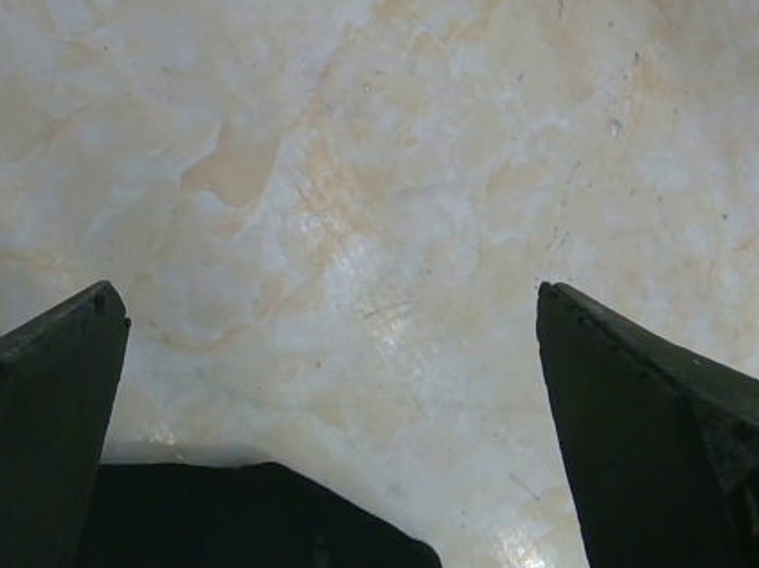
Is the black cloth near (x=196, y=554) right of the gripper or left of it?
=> Hmm, left.
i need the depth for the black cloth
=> 22.9 cm from the camera.
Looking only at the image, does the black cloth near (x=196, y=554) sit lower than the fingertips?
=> Yes.
